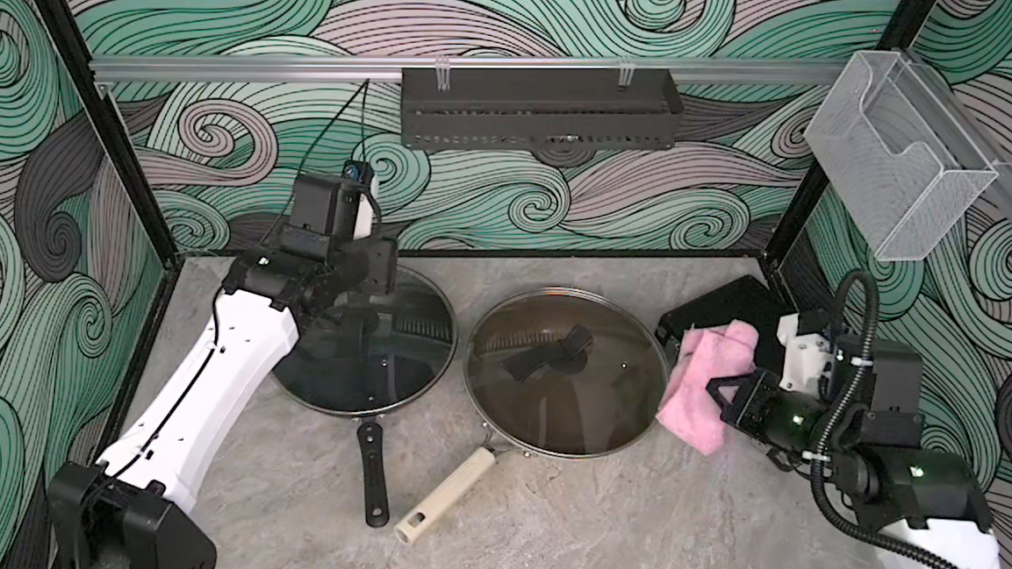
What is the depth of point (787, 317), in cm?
68.5
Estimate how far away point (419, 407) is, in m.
1.015
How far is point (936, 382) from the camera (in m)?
0.886
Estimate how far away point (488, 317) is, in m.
1.033
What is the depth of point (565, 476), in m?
0.942
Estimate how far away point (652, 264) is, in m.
1.225
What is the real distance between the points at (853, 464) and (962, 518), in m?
0.073
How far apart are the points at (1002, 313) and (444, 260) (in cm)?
82.0
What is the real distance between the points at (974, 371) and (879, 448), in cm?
46.5
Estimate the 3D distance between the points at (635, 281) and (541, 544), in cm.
54.1
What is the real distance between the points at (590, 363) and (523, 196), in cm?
38.6
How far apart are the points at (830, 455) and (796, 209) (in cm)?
76.9
